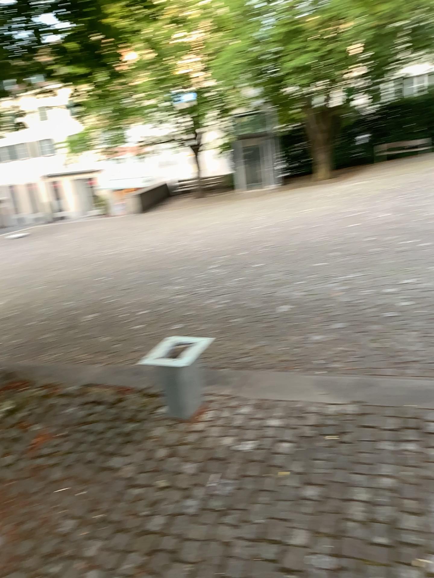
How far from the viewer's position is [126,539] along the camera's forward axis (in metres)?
2.03

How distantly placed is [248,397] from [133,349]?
207cm

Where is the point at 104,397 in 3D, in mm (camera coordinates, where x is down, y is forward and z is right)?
(731, 3195, -756)

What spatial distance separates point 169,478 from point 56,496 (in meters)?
0.56

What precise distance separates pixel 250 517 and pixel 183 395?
925 millimetres

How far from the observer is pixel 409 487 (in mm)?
2082

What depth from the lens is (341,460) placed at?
91.1 inches

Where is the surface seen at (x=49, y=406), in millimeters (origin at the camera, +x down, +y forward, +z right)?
(772, 3119, -1089)

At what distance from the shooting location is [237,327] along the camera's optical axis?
4809mm

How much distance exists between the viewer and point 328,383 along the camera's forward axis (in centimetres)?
310

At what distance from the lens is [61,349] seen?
480cm

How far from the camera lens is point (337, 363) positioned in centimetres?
360

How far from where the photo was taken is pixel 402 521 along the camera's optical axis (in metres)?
1.91

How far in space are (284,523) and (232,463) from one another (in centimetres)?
48

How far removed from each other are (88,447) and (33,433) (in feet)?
1.33

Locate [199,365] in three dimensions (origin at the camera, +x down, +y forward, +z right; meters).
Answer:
(0.47, 2.88, -0.11)

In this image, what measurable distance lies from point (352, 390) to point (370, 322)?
150cm

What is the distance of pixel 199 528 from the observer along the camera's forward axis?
2025mm
